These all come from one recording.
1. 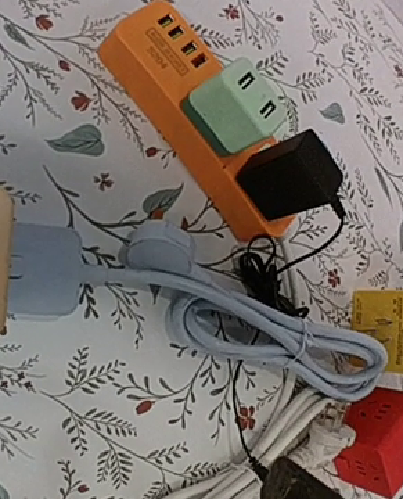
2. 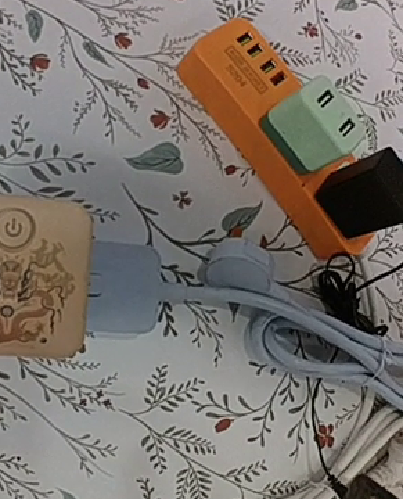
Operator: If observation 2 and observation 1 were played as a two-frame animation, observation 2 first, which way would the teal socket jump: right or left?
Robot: Left
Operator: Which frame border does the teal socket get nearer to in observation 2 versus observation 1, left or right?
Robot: Right
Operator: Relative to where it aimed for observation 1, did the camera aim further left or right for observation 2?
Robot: Left
